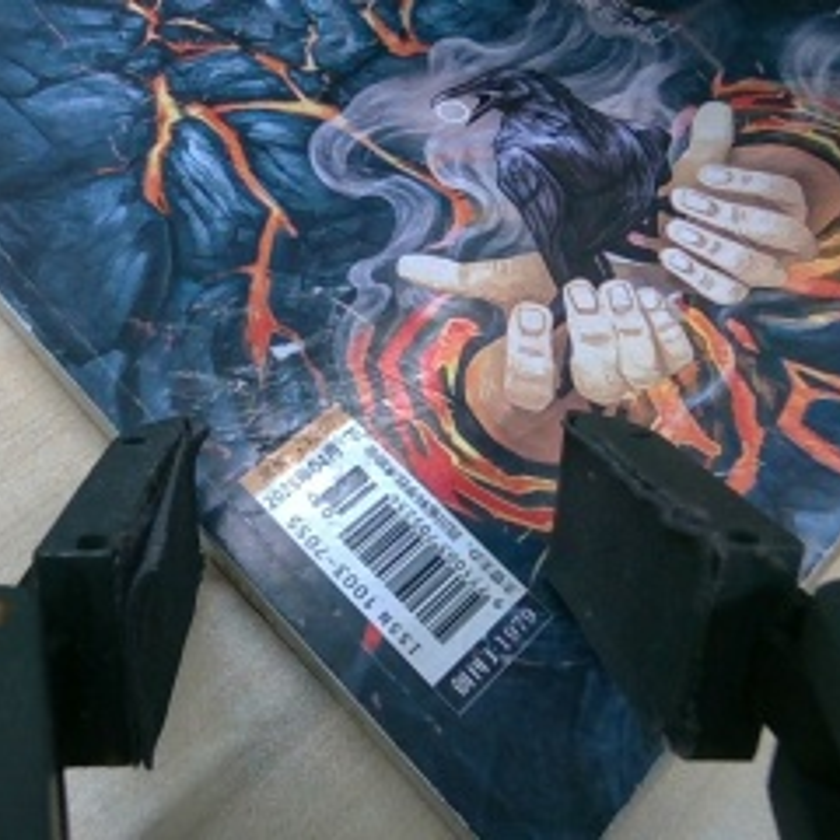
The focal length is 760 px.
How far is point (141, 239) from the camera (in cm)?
12.6
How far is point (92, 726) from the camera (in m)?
0.068
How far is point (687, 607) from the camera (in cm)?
6.9
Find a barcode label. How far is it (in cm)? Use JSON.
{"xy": [383, 537], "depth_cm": 9.7}
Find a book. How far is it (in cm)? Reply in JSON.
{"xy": [288, 211], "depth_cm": 13.2}
